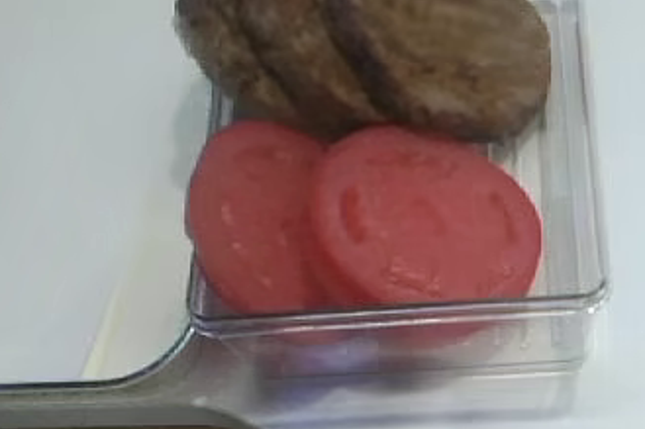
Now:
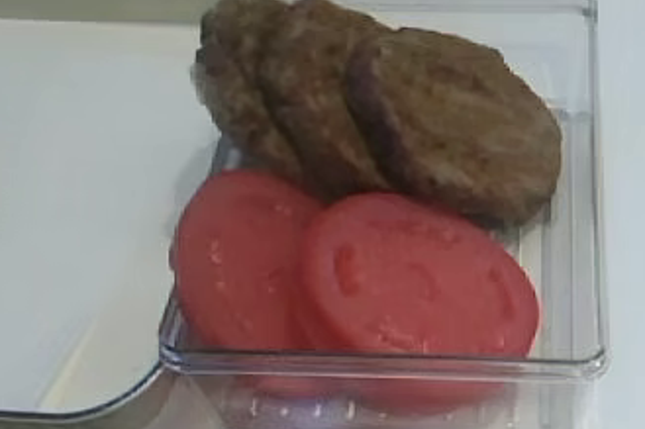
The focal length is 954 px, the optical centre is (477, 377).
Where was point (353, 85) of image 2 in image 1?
[335, 17]
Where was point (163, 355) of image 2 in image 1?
[193, 322]
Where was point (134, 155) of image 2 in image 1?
[128, 98]
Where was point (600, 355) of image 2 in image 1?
[603, 285]
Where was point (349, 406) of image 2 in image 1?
[373, 343]
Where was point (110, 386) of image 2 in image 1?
[146, 342]
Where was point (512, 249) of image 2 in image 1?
[510, 164]
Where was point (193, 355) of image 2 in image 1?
[220, 322]
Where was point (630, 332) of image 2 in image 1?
[632, 237]
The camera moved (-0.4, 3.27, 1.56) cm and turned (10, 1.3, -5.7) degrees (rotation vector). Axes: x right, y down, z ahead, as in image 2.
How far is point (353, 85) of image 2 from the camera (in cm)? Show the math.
Match in image 1: (335, 17)
Lens distortion: small
Corrected for the turn = (335, 17) rotated by (-10, -1.3, 5.7) degrees = (347, 184)
Parallax in y = 184 - 85 = 99 px
Pixels from centre = 184 - 377 = -193 px
Depth = (focal length * move down - pixels from centre * move ahead) / parallax = (954 * 3.27 - (-193) * 1.56) / 99 = (3119.58 - (-301.08)) / 99 = 3420.66 / 99 = 34.6 cm
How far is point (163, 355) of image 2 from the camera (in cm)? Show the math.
Match in image 1: (193, 322)
Lens distortion: small
Corrected for the turn = (193, 322) rotated by (-10, -1.3, 5.7) degrees = (167, 460)
Parallax in y = 460 - 355 = 105 px
Pixels from centre = 460 - 377 = 83 px
Depth = (focal length * move down - pixels from centre * move ahead) / parallax = (954 * 3.27 - 83 * 1.56) / 105 = (3119.58 - 129.48) / 105 = 2990.1 / 105 = 28.5 cm
